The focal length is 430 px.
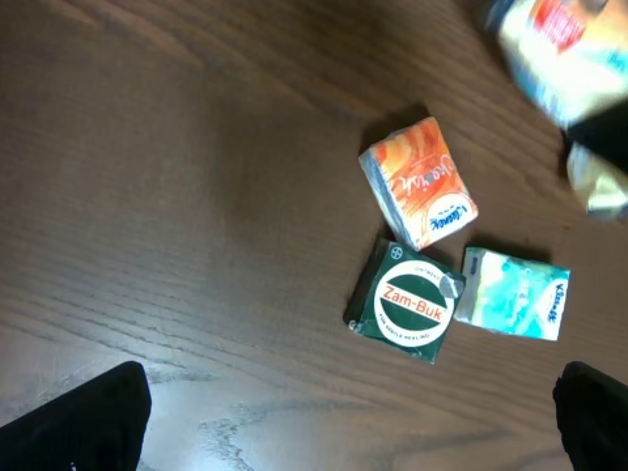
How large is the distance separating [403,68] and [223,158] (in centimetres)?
13.9

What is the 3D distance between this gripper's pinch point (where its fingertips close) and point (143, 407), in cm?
4.5

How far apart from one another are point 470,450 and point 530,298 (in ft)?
0.405

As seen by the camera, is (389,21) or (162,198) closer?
(162,198)

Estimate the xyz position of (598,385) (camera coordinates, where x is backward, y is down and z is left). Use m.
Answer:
(-0.075, 0.028, -0.054)

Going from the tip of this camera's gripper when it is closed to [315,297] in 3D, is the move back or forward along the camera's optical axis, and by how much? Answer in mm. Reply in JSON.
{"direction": "forward", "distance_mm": 187}

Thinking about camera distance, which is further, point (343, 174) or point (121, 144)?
point (343, 174)

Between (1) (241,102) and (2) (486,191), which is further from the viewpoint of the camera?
(2) (486,191)

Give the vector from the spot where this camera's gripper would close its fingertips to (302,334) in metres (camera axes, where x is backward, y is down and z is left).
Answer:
(-0.186, 0.031, 0.014)

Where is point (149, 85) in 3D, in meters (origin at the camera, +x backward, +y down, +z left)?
(-0.262, -0.090, 0.098)

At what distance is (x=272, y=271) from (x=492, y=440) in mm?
210

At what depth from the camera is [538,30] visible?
0.251 metres

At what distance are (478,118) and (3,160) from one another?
0.301 m

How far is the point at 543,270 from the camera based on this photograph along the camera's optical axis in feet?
0.921

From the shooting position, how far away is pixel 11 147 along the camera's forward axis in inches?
9.81

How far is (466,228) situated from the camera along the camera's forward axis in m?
0.302

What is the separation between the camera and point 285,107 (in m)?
0.277

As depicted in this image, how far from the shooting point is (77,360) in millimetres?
256

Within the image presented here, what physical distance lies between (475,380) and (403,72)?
0.229 meters

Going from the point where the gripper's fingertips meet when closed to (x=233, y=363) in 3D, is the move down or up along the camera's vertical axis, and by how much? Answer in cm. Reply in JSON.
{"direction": "down", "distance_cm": 4.7}

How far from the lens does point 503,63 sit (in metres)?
0.308

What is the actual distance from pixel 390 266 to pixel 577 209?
17.5cm

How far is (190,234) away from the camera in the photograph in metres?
0.267

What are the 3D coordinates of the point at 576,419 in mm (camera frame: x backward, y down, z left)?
(-82, 38, -54)

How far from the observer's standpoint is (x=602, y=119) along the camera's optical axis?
0.263 meters
